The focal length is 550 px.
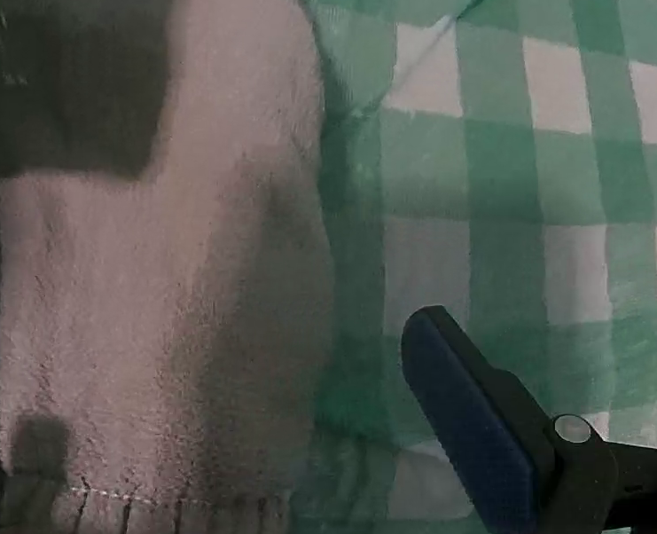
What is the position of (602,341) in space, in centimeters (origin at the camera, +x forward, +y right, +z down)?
(17.9, 10.0, 3.0)

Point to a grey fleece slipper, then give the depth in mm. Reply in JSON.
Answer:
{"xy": [144, 255], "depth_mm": 104}

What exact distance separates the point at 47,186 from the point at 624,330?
19.3 centimetres

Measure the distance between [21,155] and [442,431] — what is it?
0.345 ft

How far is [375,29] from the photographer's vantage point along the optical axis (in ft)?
0.555

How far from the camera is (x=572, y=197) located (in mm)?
184

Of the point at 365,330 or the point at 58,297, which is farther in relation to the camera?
the point at 365,330

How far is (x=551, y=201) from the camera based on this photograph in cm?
18.2

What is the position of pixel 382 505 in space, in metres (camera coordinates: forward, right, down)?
(0.149, 0.019, 0.069)

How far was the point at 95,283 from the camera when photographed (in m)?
0.100

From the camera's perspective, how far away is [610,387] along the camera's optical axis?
0.177 metres

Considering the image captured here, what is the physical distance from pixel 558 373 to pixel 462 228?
0.199 ft

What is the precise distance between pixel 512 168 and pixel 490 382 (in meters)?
0.106

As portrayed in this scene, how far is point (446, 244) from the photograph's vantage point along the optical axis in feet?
0.553

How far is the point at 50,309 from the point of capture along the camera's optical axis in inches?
3.82

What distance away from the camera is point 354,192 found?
0.162 meters

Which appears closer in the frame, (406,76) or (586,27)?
(406,76)

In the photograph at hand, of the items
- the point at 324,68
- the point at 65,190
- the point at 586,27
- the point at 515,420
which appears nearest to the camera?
the point at 515,420
